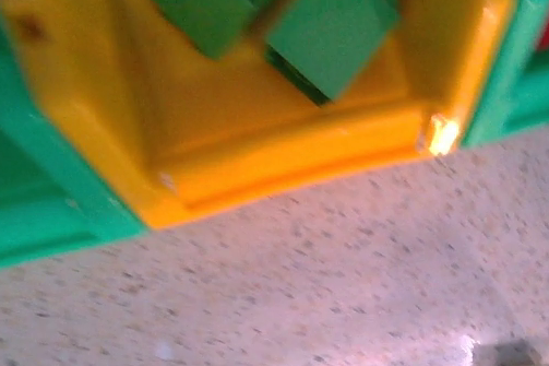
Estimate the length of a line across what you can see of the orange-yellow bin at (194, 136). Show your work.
Real span ≈ 12.5 cm
Edge pixels: (40, 107), (474, 107)
Span in the image = 474 − 40 = 434 px
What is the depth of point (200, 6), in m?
0.145
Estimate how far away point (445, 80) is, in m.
0.136
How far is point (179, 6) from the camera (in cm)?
14.8
